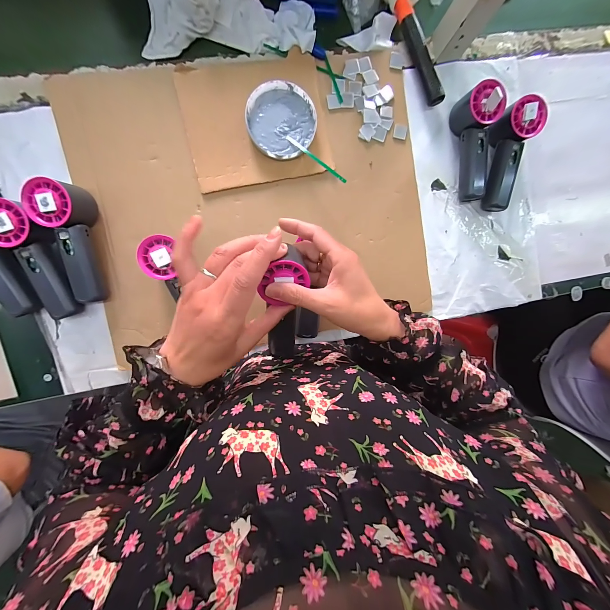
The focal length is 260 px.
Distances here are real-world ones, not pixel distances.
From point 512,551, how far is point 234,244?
0.928ft

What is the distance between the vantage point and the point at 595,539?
0.183 m

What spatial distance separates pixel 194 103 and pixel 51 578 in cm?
51.8

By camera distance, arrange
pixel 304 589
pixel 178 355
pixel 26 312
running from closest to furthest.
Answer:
pixel 304 589
pixel 178 355
pixel 26 312

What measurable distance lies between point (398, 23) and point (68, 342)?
0.704 metres

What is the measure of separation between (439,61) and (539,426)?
1.679 metres

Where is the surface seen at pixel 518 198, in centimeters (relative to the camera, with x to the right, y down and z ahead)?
(37.1, -18.5, 44.8)

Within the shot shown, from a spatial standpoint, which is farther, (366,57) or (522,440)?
(366,57)

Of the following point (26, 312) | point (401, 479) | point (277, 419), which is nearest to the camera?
point (401, 479)

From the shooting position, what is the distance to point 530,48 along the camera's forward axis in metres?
0.434

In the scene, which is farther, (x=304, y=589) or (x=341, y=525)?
(x=341, y=525)

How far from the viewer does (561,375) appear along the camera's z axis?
1.921 feet

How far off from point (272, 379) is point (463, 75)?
1.839 ft

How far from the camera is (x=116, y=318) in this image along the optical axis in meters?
0.382

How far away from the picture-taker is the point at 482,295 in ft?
1.486

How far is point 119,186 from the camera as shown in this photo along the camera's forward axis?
14.69 inches

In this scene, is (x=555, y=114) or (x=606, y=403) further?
(x=606, y=403)

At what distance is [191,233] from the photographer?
9.33 inches

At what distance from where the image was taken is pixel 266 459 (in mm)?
184

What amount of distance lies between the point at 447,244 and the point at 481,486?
367mm

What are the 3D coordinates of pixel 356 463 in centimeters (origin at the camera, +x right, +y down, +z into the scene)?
(3.8, 11.6, 18.9)

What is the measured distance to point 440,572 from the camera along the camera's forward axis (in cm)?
13.7

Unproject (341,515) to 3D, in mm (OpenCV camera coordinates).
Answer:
(22, 128, 158)
